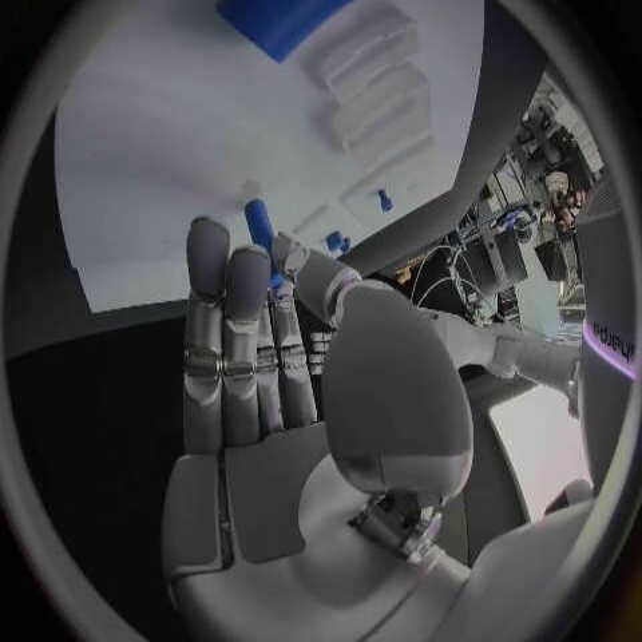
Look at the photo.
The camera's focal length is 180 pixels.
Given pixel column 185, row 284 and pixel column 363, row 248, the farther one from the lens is pixel column 363, row 248.
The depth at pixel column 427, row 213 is 31 centimeters.
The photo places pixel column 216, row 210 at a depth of 12 centimeters.
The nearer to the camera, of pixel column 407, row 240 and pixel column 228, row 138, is pixel column 228, row 138.
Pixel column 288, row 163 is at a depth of 11 centimeters.
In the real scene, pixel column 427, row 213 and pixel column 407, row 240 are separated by 15 centimeters, point to point.
